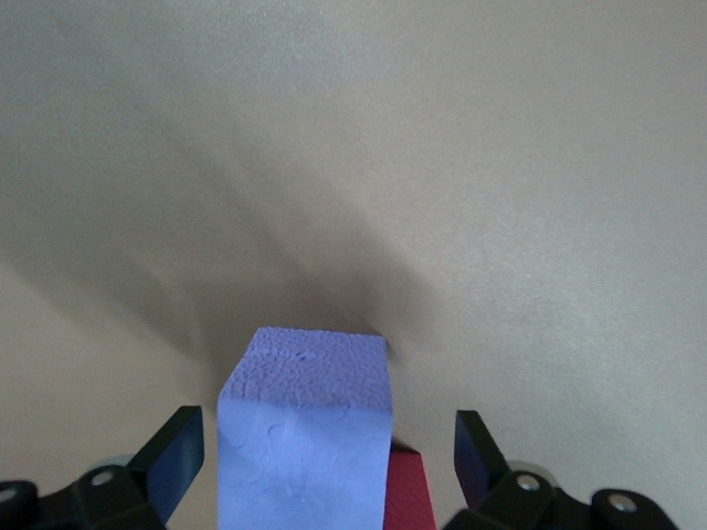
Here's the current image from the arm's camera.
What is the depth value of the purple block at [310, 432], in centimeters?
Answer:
13.8 cm from the camera.
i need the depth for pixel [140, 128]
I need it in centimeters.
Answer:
Roughly 17.3 cm from the viewpoint.
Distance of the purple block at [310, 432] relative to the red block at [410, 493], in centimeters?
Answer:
Estimated: 7.1 cm.
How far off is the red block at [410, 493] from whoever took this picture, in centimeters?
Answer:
Estimated at 18.1 cm.
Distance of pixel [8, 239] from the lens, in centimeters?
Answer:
Around 18.6 cm.
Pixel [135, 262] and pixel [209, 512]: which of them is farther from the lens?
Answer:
Farther: pixel [209, 512]
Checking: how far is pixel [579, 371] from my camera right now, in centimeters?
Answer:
19.6 cm.
